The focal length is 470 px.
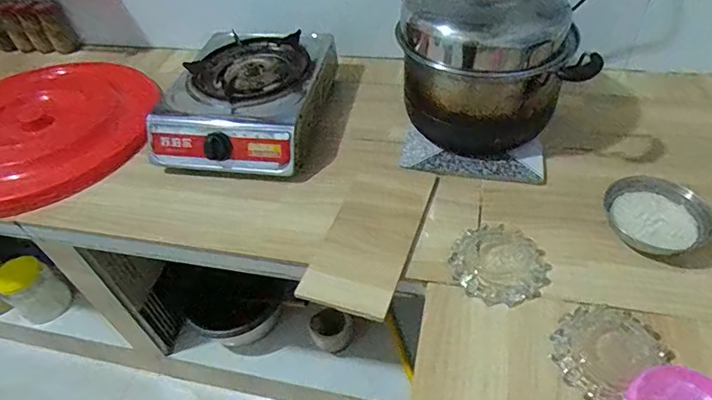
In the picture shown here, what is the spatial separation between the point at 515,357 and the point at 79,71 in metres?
1.058

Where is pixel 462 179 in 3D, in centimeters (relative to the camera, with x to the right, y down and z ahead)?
(17.9, -3.4, 79.4)

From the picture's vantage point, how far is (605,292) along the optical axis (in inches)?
24.89

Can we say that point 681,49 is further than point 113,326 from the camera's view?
No

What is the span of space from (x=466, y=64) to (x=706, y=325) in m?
0.475

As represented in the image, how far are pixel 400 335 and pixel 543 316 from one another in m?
0.561

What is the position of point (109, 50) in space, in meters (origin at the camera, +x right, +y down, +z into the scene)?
(-0.630, -0.381, 1.204)

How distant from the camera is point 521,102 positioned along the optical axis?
71.8cm

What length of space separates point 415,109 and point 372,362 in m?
0.667

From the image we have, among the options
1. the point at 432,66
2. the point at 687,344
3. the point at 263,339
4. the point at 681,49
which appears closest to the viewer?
the point at 687,344

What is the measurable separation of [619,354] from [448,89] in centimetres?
43.6

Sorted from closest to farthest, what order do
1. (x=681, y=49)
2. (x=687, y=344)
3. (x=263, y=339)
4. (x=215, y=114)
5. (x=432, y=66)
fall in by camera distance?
(x=687, y=344)
(x=432, y=66)
(x=215, y=114)
(x=681, y=49)
(x=263, y=339)

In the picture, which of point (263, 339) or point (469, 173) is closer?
point (469, 173)

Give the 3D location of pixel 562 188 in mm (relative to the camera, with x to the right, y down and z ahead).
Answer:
(341, -20, 777)

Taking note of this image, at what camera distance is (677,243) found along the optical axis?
638 mm

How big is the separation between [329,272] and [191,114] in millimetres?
391

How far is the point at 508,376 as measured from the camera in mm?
569

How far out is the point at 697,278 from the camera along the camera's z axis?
2.103ft

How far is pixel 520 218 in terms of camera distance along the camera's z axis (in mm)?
741

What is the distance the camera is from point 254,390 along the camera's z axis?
1.228 meters

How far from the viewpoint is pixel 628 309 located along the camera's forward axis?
1.966 ft

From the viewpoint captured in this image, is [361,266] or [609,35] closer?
[361,266]

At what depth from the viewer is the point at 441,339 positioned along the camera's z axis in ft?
1.975
